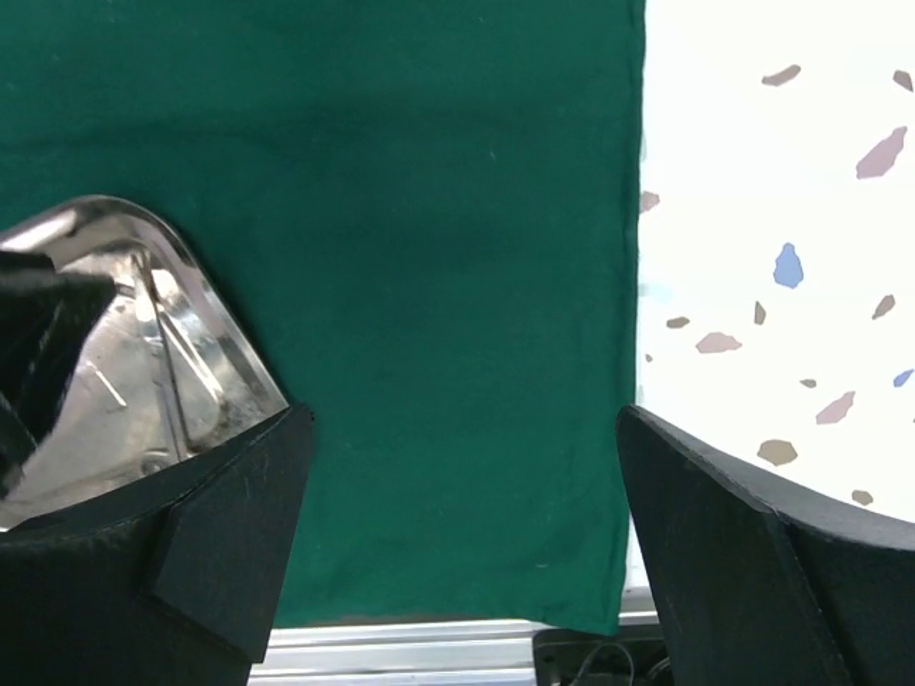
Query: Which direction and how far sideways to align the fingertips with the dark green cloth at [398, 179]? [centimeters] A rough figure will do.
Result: 3 centimeters to the left
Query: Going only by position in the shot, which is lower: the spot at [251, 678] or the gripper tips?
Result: the spot at [251, 678]
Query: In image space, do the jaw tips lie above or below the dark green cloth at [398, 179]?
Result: below
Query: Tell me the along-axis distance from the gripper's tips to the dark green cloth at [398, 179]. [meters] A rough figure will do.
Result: 0.12 meters
